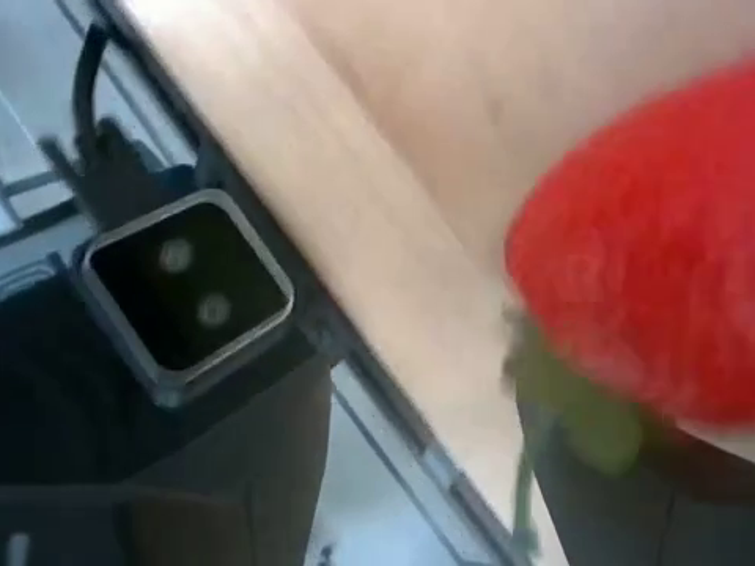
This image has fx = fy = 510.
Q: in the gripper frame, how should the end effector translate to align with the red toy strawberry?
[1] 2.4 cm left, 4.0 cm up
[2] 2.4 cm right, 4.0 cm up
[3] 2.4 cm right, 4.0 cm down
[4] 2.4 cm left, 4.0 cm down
[2]

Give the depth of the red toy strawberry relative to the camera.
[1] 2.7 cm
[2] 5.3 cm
[2]

